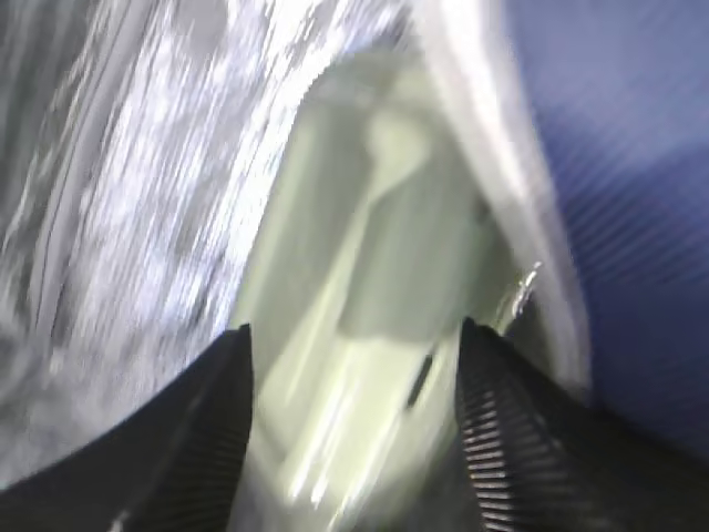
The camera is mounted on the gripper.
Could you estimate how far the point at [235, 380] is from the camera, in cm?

10.3 cm

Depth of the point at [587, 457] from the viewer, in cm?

7.0 cm

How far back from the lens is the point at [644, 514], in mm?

57 mm

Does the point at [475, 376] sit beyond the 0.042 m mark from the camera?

Yes

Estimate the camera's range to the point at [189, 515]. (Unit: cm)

7.9 cm

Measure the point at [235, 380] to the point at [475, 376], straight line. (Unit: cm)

4.5 cm

